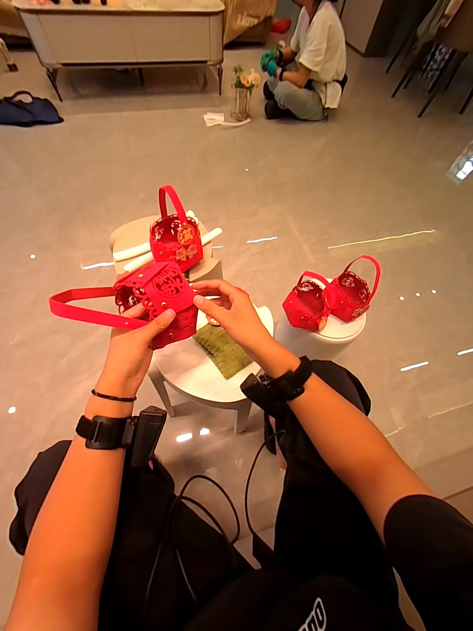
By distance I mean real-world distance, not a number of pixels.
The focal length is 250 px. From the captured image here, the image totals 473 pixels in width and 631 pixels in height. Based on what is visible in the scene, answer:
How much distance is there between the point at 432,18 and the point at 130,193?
2.21 m

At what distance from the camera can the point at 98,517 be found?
0.28 m

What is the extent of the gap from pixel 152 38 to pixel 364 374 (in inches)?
96.46

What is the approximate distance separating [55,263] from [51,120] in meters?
1.33

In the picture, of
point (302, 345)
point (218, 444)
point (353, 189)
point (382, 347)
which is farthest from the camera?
point (353, 189)

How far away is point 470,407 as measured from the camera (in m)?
0.90

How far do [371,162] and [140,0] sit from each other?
1873 mm

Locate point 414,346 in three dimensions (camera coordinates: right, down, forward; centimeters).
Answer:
(71.5, 12.4, 100.7)

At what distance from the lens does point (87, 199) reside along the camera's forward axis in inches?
53.05

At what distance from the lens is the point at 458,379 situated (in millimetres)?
1041

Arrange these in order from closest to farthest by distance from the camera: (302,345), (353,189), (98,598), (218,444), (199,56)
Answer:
(98,598) < (302,345) < (218,444) < (353,189) < (199,56)

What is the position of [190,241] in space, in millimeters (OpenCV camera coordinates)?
(-97, -157, 529)

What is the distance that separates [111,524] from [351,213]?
5.442 feet

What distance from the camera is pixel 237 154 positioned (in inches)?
63.99

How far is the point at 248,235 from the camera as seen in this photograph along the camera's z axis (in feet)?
4.21

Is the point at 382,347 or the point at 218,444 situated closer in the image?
the point at 218,444

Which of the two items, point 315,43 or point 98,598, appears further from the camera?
point 315,43

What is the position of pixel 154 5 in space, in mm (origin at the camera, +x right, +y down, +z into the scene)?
(-554, -2101, 1703)

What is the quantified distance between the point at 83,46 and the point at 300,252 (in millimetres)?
1990

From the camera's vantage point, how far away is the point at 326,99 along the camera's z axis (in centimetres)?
177.8

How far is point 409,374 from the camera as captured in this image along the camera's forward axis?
3.360 feet

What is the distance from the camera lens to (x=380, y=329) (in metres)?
1.03

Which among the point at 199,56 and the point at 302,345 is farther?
the point at 199,56
